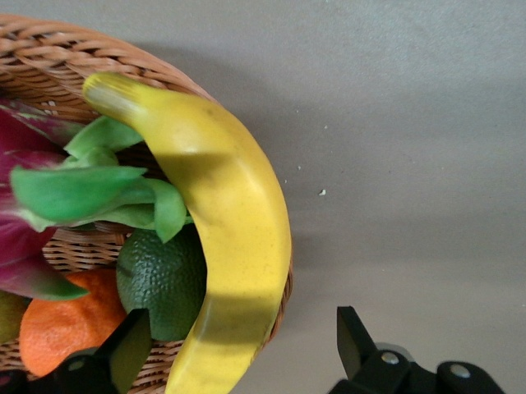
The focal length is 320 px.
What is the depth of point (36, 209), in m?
0.115
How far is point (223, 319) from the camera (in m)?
0.138
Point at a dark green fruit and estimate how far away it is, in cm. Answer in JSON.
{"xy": [164, 280], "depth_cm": 17.5}
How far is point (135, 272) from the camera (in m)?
0.177
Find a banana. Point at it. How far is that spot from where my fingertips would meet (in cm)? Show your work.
Where the fingertips would meet: pixel (244, 313), depth ≈ 16.4 cm
Banana: pixel (226, 238), depth ≈ 12.4 cm
Ahead = object depth − fingertip depth = 12.4 − 16.4 = -4.0 cm
Right of the fingertips ≈ -0.4 cm
Down from the fingertips ≈ -4.4 cm
Distance = √(ahead² + right² + down²) = √((-4.0)² + (-0.4)² + (-4.4)²) = 6.0 cm
